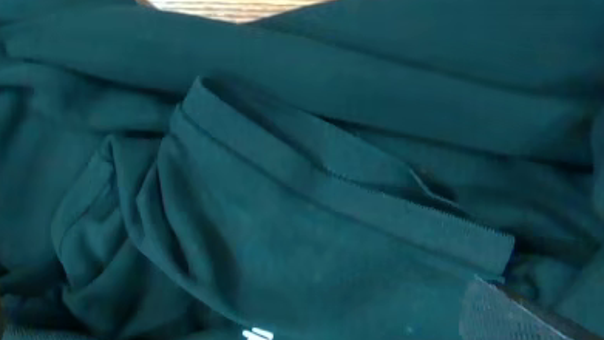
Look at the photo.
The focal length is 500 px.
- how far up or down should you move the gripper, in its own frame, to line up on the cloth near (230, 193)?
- Down by 5.2cm.
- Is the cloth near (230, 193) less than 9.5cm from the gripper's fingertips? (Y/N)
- N.
